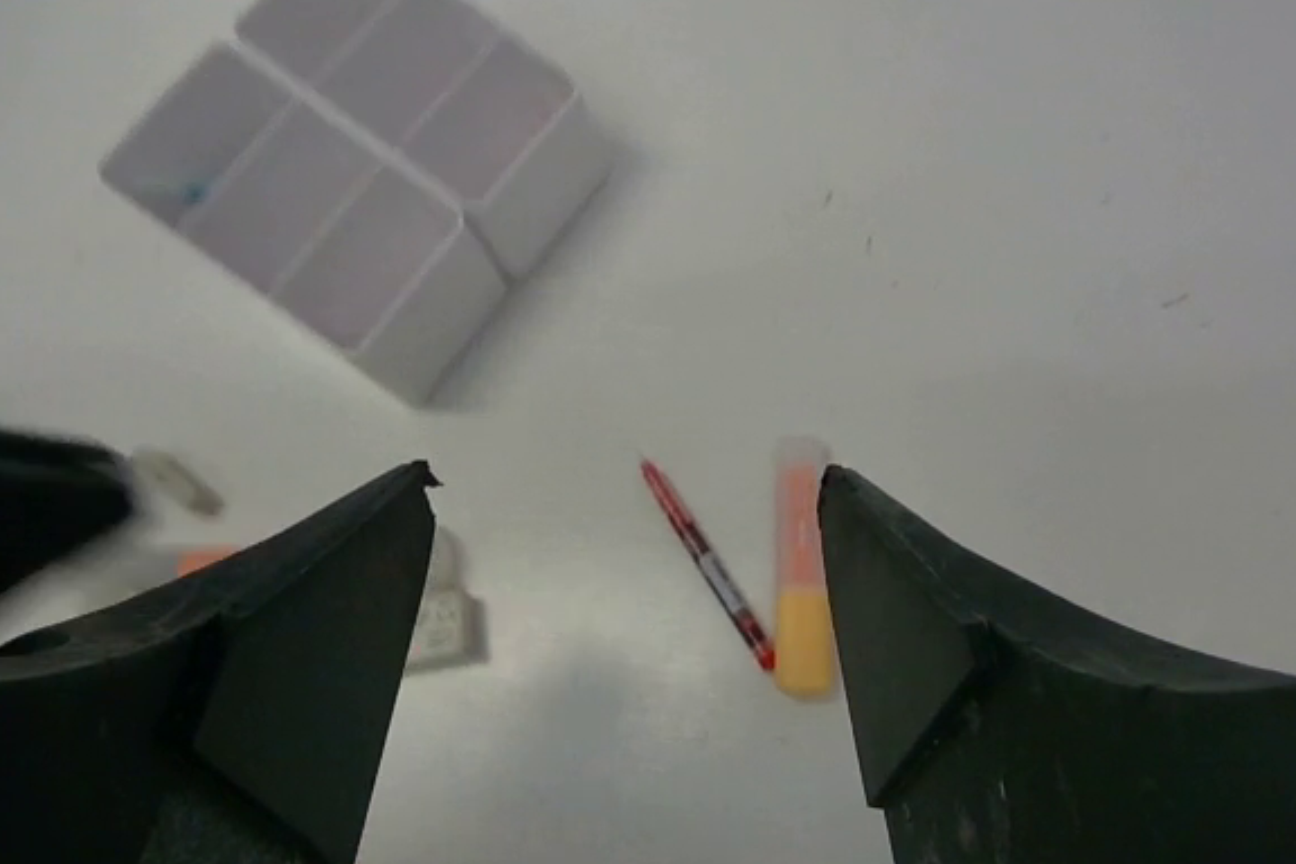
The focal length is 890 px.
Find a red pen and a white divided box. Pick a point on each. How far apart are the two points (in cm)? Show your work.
Red pen: pixel (660, 482), depth ≈ 43.4 cm
White divided box: pixel (379, 156), depth ≈ 44.2 cm
Offset in the image plane ≈ 21.5 cm
Depth offset = 44.2 − 43.4 = 0.8 cm
Total distance = √(offset in the image plane² + depth offset²) = √(21.5² + 0.8²) = 21.5 cm
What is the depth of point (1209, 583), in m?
0.368
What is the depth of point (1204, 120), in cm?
45.5
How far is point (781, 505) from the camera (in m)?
0.416
